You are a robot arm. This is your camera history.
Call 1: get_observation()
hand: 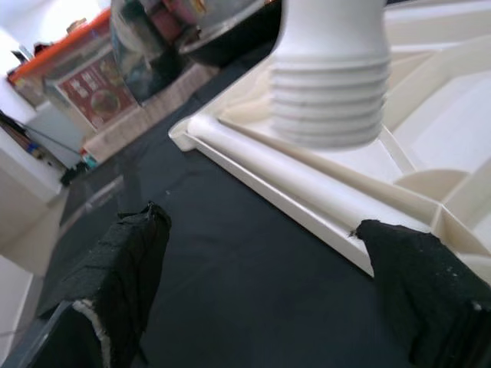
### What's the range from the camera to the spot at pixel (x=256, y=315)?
22.9 cm

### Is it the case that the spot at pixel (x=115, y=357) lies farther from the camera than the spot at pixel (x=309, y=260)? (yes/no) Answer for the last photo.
no

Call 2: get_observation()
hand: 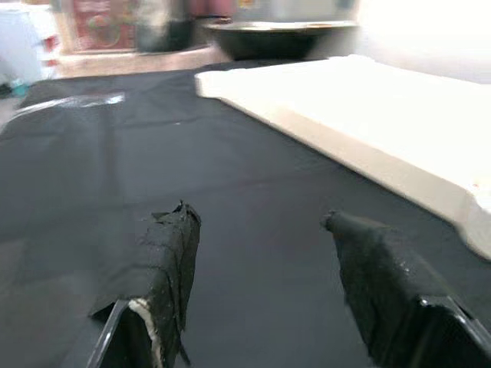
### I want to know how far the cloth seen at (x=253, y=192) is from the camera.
30.2 cm

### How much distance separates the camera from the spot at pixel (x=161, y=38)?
100.9 cm

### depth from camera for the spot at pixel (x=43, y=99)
55.5 cm

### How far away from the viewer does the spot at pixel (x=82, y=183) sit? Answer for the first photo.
72.0 cm

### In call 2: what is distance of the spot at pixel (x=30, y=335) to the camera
17.7 cm

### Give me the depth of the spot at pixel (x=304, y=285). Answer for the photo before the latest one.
22.5 cm

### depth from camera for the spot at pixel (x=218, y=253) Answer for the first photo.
30.0 cm

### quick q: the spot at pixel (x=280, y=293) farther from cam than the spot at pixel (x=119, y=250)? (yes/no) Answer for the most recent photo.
no

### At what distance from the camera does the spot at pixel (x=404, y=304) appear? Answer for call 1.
7.7 cm

